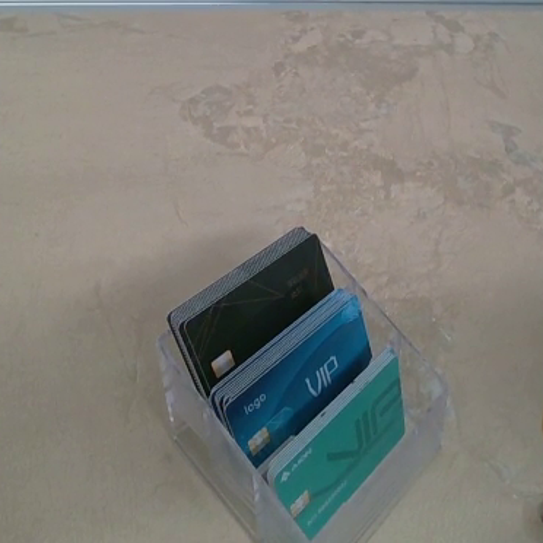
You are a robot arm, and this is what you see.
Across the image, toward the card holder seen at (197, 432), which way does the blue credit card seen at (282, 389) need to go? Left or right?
left
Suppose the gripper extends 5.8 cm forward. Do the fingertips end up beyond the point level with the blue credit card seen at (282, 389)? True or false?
false
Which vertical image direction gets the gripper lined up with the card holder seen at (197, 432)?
down
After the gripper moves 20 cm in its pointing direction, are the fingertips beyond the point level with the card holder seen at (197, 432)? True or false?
true
